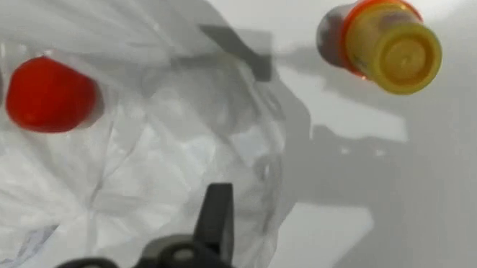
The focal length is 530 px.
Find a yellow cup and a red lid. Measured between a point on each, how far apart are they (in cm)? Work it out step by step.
Yellow cup: at (388, 45), depth ≈ 26.7 cm
Red lid: at (52, 93), depth ≈ 28.3 cm
Offset across the image ≈ 17.8 cm
Depth offset = 28.3 − 26.7 = 1.6 cm
Total distance = √(offset across the image² + depth offset²) = √(17.8² + 1.6²) = 17.9 cm
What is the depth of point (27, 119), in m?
0.281
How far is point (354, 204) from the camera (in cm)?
37.1
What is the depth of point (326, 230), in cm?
37.7
